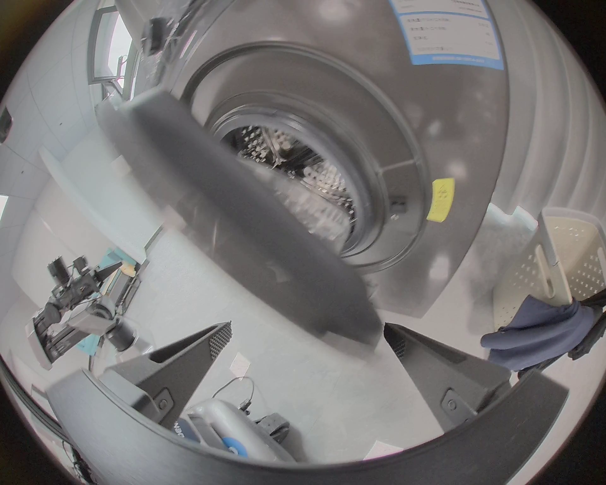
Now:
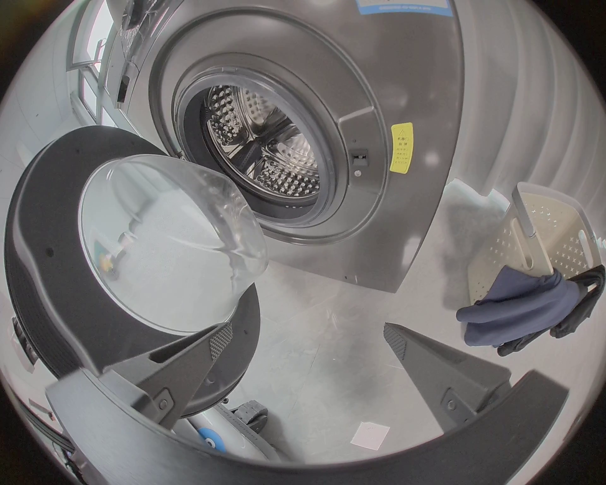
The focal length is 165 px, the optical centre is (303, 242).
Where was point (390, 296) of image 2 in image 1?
[415, 321]
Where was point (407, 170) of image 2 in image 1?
[445, 219]
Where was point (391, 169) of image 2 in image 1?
[429, 217]
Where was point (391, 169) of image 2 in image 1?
[428, 218]
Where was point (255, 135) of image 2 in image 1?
[281, 160]
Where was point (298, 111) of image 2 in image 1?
[339, 158]
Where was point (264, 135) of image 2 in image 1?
[291, 160]
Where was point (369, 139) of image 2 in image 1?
[409, 189]
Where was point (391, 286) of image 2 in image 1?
[417, 312]
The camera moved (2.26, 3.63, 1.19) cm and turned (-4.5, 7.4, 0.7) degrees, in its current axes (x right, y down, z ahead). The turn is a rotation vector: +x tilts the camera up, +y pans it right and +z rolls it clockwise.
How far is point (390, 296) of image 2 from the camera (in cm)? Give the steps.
Match in image 1: (415, 321)
Lens distortion: too large to triangulate
Depth ≈ 49.0 cm
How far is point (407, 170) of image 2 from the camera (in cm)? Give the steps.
Match in image 1: (445, 219)
Lens distortion: too large to triangulate
Depth ≈ 15.0 cm
